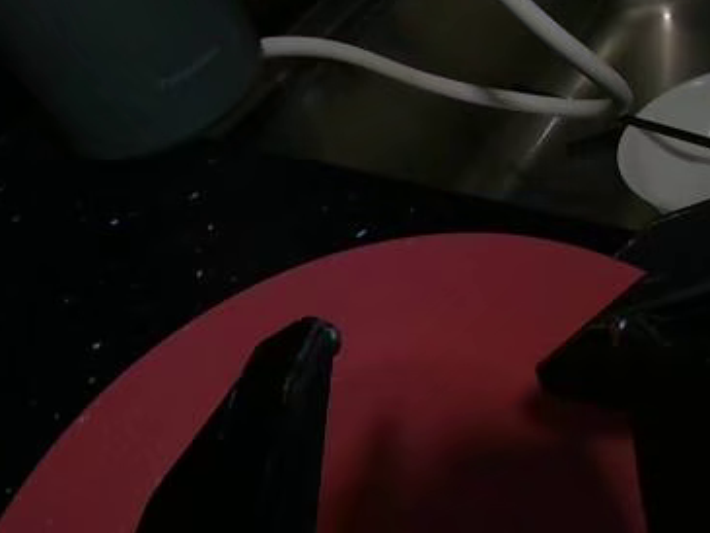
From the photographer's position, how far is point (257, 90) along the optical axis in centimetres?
40.2

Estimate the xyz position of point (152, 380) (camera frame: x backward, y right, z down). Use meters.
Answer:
(-0.243, -0.060, 0.034)

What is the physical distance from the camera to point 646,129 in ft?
1.772

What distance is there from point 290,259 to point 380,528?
122mm

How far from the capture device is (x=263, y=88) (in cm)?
40.5

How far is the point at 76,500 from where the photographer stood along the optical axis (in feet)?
0.729

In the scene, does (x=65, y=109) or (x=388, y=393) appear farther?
(x=65, y=109)

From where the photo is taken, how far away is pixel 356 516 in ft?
0.666

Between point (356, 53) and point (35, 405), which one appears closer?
point (35, 405)

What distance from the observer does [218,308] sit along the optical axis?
0.831 ft

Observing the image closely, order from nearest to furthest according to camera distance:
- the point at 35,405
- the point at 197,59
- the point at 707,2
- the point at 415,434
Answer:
the point at 415,434 < the point at 35,405 < the point at 197,59 < the point at 707,2

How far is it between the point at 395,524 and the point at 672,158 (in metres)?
0.401

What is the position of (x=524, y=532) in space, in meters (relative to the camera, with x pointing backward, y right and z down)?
(-0.184, 0.040, 0.062)

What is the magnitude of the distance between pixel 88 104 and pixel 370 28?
0.171 m

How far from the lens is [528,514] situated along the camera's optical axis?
0.186 meters

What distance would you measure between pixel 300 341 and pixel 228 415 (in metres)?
0.016

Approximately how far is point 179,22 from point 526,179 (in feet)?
0.929

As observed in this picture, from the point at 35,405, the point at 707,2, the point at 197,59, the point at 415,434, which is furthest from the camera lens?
the point at 707,2

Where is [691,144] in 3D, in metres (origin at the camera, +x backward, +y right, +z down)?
(-0.519, 0.228, -0.083)

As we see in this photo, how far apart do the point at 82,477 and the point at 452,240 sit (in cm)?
12.6

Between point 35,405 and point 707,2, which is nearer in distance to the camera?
point 35,405

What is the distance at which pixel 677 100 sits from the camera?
56.0 centimetres

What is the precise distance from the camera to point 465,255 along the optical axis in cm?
23.8
